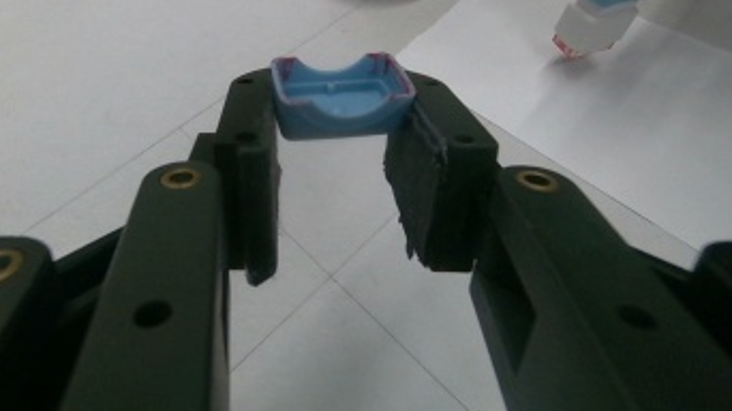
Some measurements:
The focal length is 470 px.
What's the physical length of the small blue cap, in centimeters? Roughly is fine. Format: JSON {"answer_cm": 3}
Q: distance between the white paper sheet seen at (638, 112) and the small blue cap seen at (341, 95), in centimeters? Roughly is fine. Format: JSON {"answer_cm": 16}
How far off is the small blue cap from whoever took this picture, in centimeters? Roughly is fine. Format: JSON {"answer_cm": 11}
